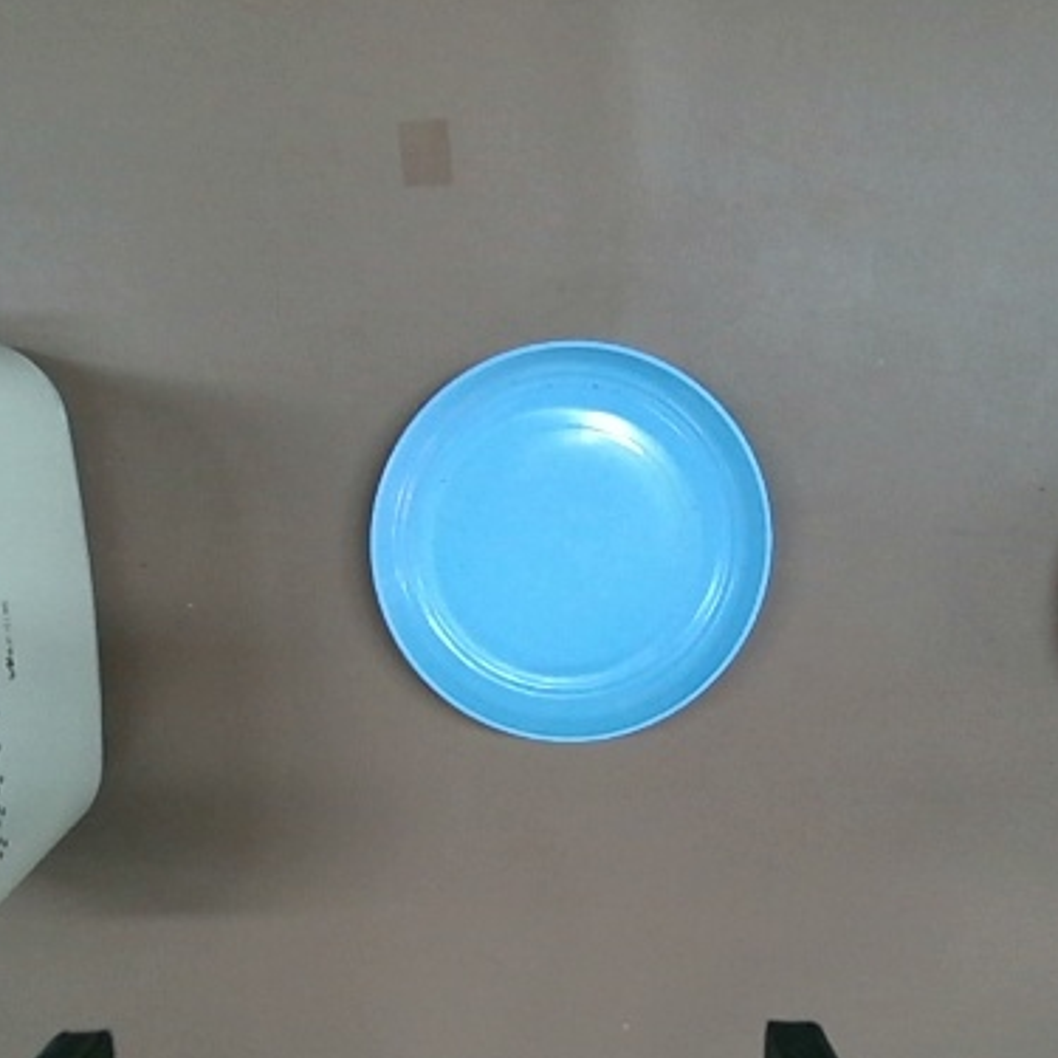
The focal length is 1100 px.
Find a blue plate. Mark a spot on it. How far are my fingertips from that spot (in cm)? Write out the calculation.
Where the fingertips would meet: at (448, 1052), depth ~ 16.4 cm
Blue plate: at (574, 514), depth ~ 55.2 cm
Ahead = object depth - fingertip depth = 55.2 - 16.4 = 38.8 cm
Right of the fingertips ~ 3.9 cm
Down from the fingertips ~ -12.5 cm
Total distance = sqrt(ahead**2 + right**2 + down**2) = sqrt(38.8**2 + 3.9**2 + (-12.5)**2) = 40.9 cm
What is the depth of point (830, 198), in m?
0.54
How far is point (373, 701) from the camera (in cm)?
57.0
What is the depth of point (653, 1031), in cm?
61.8
